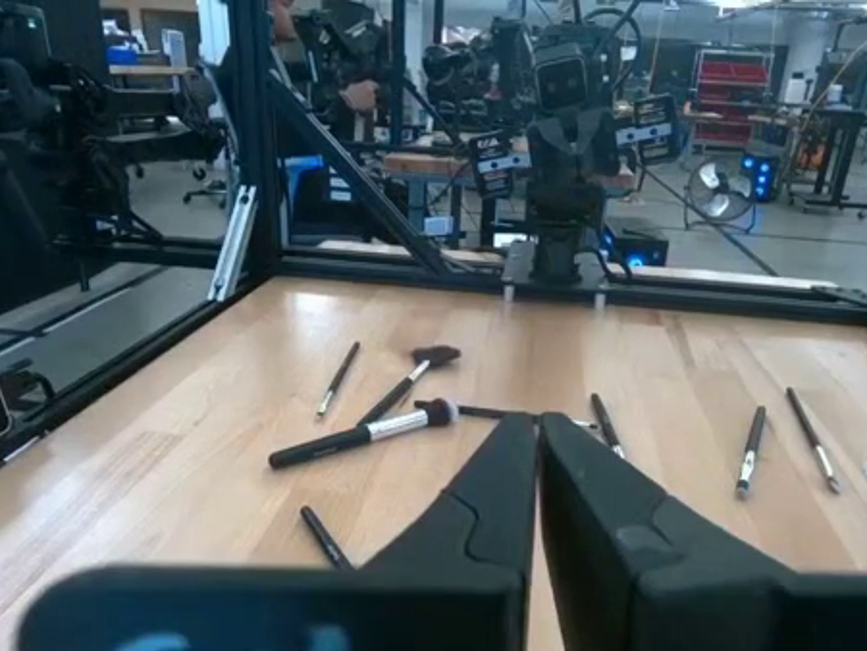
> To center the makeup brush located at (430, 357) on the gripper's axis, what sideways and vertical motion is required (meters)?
Shift 0.050 meters to the left and 0.151 meters down.
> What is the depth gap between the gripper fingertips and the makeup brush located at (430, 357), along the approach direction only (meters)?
0.411 meters ahead.
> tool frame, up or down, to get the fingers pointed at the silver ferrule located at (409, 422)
It's down in the gripper's frame.
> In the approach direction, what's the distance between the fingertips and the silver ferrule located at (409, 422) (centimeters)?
Roughly 29.3 centimeters ahead of the tips.
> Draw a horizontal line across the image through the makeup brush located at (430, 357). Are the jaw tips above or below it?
The jaw tips appear below the makeup brush located at (430, 357) in the image.
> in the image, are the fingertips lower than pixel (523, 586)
No.
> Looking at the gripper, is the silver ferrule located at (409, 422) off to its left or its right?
That's left.
